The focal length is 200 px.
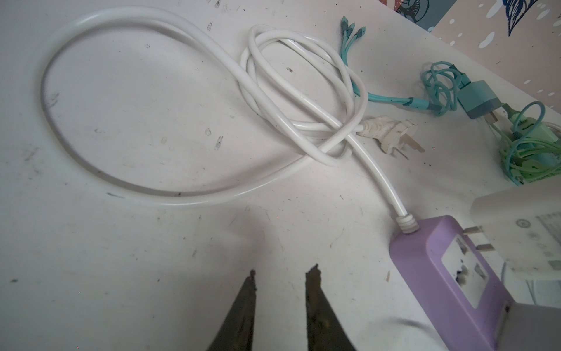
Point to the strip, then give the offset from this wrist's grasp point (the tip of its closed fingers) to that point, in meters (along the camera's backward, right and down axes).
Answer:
[431,273], offset (-0.042, 0.106, 0.015)

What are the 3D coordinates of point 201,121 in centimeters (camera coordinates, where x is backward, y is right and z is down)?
(-14.5, -5.7, -3.4)

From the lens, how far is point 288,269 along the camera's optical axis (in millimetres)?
128

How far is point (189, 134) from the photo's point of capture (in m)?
0.14

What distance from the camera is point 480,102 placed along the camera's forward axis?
280mm

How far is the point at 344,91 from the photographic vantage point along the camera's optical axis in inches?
8.03

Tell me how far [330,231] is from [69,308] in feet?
0.48

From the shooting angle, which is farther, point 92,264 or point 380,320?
point 380,320

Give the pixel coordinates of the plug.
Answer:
(522, 240)

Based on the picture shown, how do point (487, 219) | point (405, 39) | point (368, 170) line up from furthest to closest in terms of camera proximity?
point (405, 39) > point (368, 170) > point (487, 219)

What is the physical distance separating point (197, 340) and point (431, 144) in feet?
0.93

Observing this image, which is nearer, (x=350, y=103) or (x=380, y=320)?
(x=380, y=320)

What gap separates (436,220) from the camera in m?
0.15

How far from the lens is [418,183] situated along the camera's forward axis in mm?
200

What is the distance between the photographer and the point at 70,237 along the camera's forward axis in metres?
0.10

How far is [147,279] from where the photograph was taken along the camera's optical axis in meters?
0.10

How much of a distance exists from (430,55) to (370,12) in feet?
0.41

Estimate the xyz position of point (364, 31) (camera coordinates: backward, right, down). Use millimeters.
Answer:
(-275, 119, -183)

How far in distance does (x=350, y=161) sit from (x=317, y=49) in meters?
0.13
